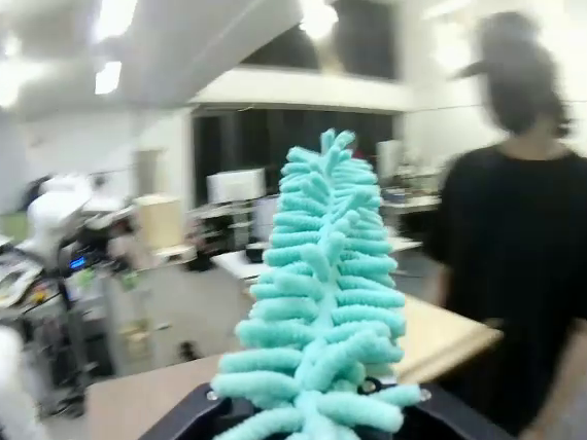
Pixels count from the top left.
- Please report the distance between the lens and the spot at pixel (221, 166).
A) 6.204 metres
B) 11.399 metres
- A
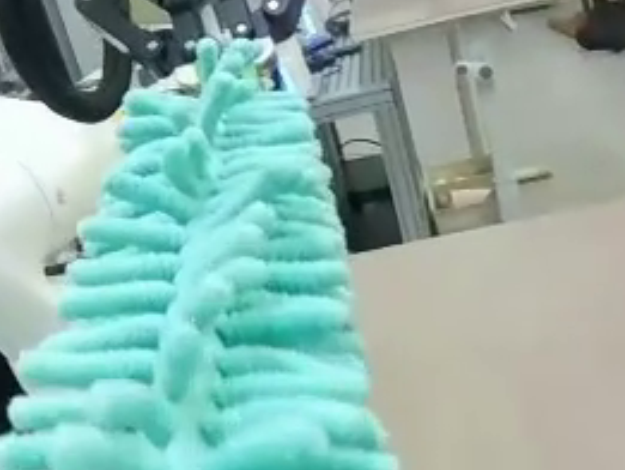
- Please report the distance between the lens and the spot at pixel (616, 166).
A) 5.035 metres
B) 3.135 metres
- B
